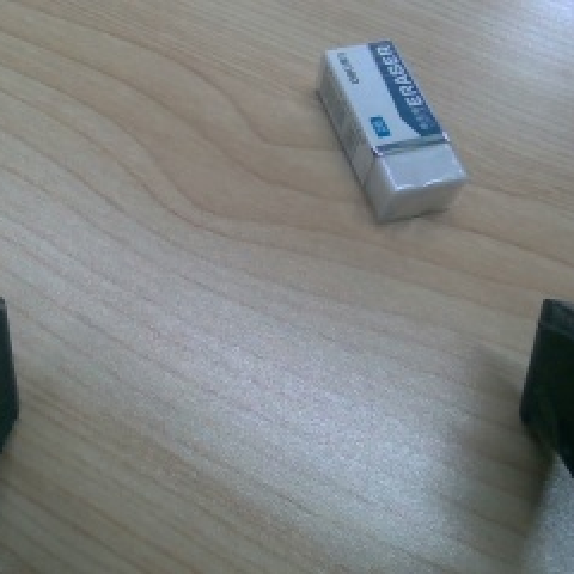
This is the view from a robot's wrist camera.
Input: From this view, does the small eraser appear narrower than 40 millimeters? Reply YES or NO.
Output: YES
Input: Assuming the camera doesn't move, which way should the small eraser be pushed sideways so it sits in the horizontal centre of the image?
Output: left
